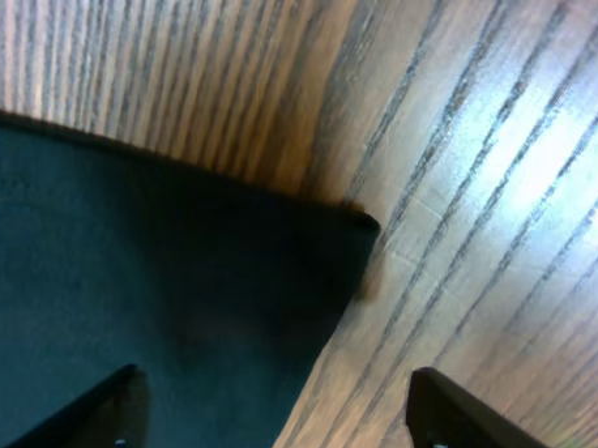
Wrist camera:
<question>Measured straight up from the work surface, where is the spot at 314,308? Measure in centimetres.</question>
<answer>0.0</answer>
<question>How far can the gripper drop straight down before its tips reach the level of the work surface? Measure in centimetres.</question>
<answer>2.3</answer>
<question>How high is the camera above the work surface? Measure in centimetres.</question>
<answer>8.9</answer>
